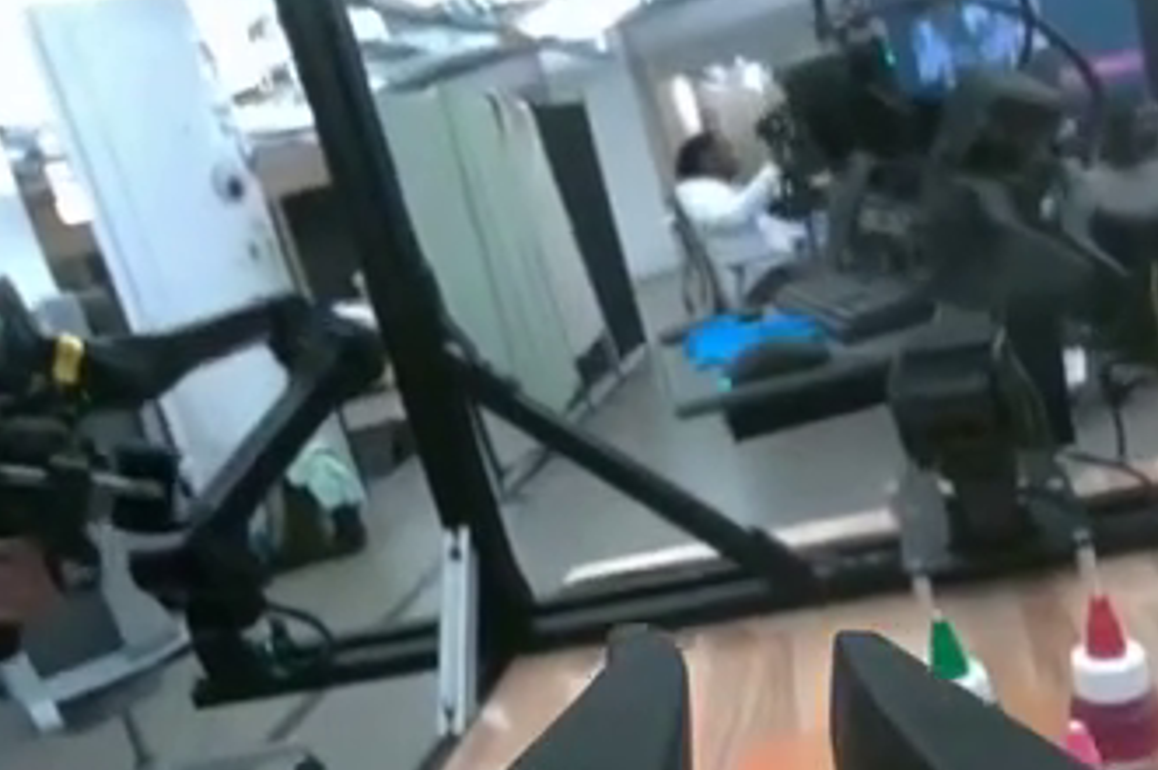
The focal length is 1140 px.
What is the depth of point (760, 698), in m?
0.699
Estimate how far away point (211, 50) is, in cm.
466.0
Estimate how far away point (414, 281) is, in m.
0.792
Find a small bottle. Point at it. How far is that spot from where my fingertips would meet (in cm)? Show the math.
Where the fingertips would meet: pixel (762, 674), depth ≈ 10.9 cm
Small bottle: pixel (1117, 698), depth ≈ 43.0 cm
Ahead = object depth − fingertip depth = 43.0 − 10.9 = 32.1 cm
Right of the fingertips ≈ 16.6 cm
Down from the fingertips ≈ 6.4 cm
Total distance = √(ahead² + right² + down²) = √(32.1² + 16.6² + 6.4²) = 36.7 cm
